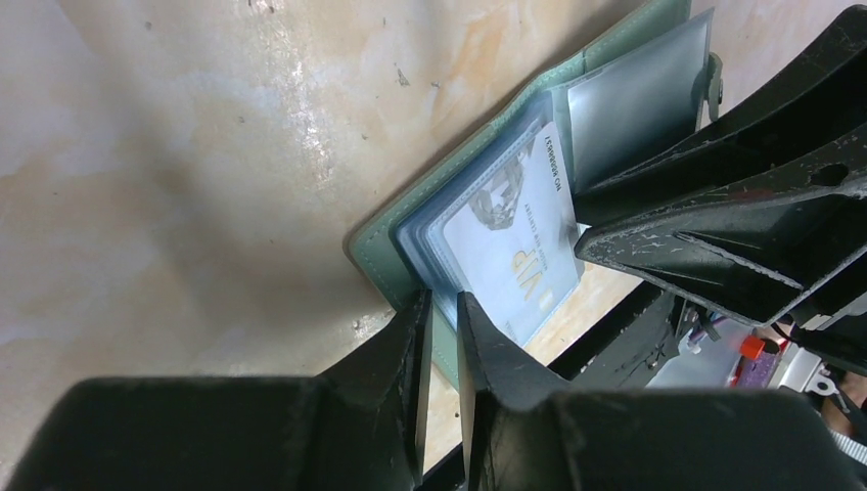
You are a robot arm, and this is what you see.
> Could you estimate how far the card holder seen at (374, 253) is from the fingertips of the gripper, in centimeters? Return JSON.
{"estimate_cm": 3}
